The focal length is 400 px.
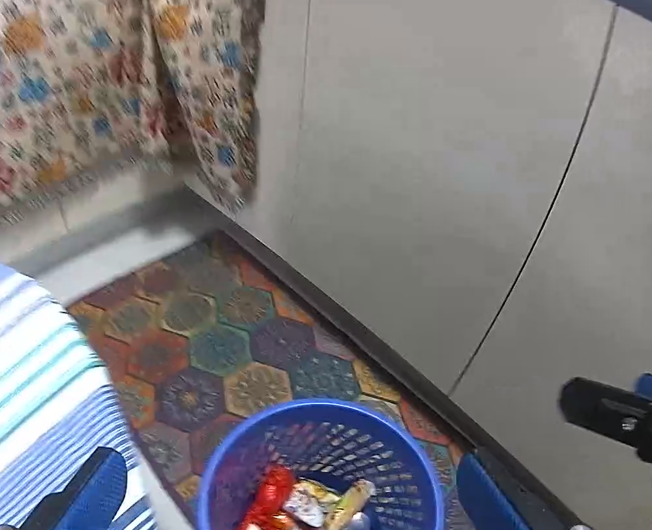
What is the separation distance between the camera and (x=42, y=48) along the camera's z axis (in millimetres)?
571

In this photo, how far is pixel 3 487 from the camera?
0.14 meters

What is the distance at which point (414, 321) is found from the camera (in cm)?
64.2

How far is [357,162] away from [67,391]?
1.665ft

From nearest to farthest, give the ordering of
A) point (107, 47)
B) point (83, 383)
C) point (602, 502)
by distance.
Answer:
point (83, 383) < point (602, 502) < point (107, 47)

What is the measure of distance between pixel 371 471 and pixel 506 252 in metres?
0.34

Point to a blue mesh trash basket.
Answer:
(226, 459)

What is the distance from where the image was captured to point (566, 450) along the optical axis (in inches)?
18.94

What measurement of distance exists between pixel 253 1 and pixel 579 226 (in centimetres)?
59.3

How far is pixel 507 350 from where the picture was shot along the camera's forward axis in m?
0.52

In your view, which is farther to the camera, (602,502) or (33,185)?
(33,185)

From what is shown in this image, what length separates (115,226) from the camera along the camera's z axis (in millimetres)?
982

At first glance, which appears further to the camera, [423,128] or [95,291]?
[95,291]

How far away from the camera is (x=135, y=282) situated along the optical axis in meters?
0.90

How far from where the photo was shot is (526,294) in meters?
0.47

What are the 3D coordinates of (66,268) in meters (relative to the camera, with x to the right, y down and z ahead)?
(-0.684, -0.014, 0.904)

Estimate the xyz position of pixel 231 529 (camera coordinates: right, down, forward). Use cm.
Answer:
(-12.0, 34.1, 42.8)

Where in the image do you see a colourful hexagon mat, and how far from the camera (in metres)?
[231, 336], 0.811 metres

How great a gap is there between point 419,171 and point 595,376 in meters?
0.36
